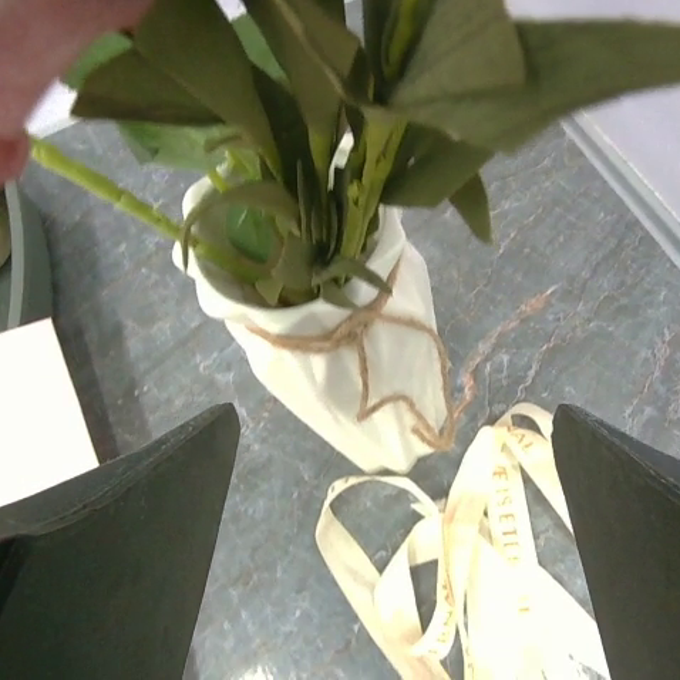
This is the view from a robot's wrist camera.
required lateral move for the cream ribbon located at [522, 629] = right
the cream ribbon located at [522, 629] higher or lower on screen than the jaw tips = lower
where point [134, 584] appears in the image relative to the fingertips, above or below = below
